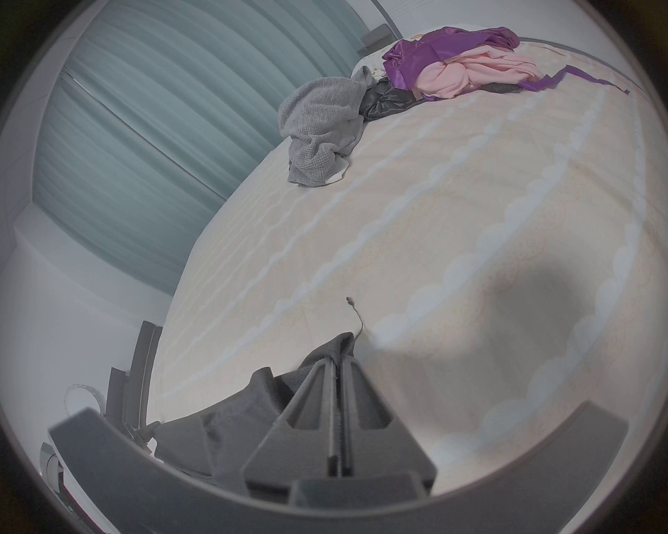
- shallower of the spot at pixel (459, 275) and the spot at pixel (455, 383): the spot at pixel (455, 383)
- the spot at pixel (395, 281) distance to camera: 11.8 centimetres
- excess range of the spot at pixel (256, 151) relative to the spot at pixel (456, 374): 106.6 centimetres
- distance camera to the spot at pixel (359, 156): 23.2 centimetres
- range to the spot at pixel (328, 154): 20.7 centimetres
